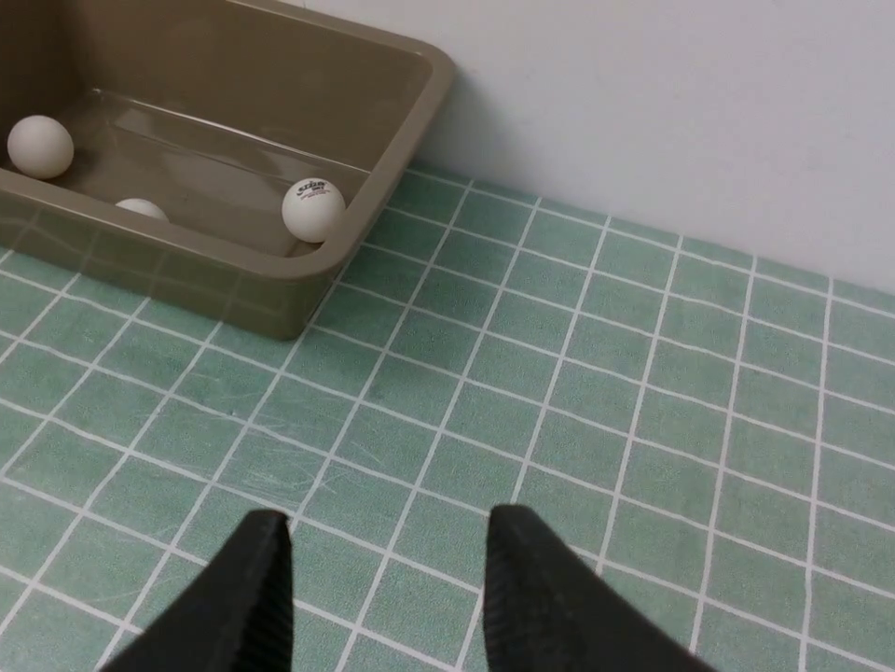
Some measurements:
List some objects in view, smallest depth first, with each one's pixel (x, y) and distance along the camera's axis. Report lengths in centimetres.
1. white ball: [310, 209], 51.8 cm
2. white ball: [40, 147], 55.0 cm

